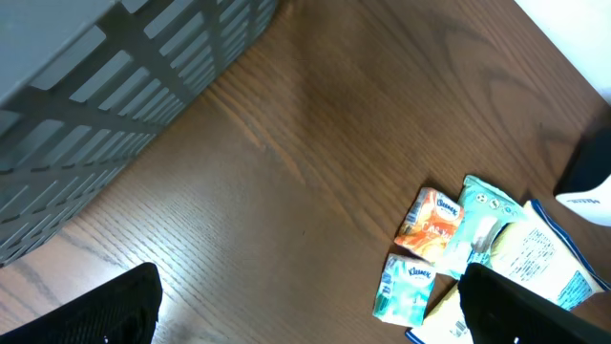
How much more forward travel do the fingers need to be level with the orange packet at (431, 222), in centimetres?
21.2 cm.
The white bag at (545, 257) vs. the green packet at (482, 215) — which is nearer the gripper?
The green packet.
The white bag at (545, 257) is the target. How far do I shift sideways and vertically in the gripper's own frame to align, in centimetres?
27.4 cm right, 17.0 cm down.
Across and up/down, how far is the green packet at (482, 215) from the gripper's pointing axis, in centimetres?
20.2 cm right, 12.8 cm down.
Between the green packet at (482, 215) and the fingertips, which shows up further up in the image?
The green packet at (482, 215).
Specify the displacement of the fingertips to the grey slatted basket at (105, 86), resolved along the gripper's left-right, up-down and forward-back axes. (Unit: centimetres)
8.8 cm left, 4.7 cm up, 6.6 cm forward.
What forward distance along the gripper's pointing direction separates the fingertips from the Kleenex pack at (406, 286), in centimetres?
17.9 cm.
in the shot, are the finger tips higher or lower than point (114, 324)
Higher.
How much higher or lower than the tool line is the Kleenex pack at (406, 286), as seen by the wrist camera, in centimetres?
18.8 cm down.
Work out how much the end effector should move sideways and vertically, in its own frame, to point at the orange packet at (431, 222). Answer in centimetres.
13.7 cm right, 12.7 cm down.
